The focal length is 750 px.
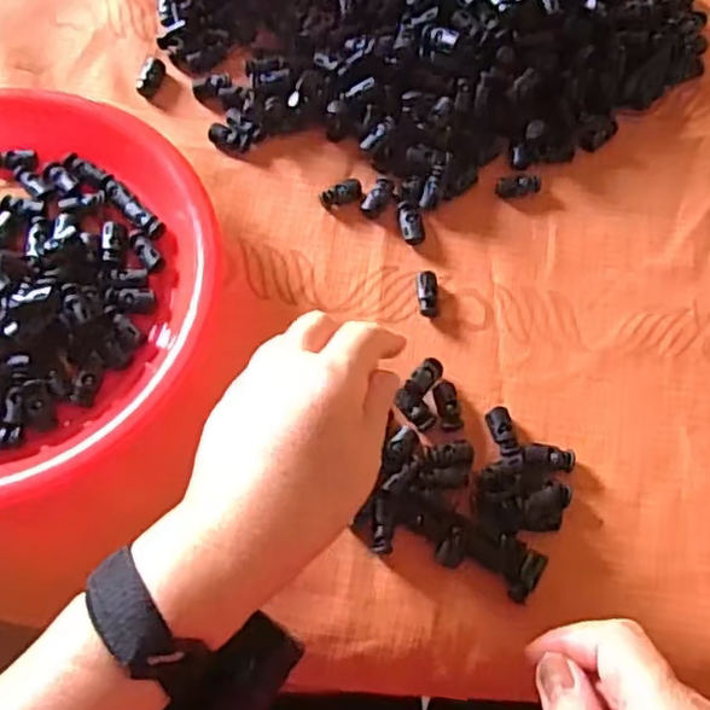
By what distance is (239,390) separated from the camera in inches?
13.65

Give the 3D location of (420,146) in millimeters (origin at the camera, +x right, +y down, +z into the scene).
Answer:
(42, -133, 476)

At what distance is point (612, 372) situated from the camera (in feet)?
1.44

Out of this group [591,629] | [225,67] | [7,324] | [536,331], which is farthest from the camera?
[225,67]

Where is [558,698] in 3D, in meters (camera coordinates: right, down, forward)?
(0.083, 0.140, 0.303)

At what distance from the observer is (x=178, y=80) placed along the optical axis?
51.2 centimetres

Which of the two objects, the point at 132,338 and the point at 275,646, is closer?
the point at 275,646

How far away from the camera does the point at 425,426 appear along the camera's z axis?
419 mm

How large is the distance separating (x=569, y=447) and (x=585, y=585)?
75mm

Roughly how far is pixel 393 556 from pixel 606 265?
0.738ft

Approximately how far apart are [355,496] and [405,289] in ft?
0.56

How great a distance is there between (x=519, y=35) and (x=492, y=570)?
13.11 inches

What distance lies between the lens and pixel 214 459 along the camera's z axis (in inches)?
12.97

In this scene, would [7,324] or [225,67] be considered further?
[225,67]

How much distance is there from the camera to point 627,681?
285 mm

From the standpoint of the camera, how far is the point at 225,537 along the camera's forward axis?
0.29m

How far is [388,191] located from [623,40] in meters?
0.20

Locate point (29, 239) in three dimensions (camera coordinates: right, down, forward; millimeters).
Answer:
(-190, -67, 435)

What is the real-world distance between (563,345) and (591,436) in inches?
2.24

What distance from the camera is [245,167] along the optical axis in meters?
0.49

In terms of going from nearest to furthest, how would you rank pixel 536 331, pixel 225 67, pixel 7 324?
pixel 7 324
pixel 536 331
pixel 225 67

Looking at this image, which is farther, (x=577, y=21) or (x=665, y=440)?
(x=577, y=21)

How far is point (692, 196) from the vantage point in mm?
483
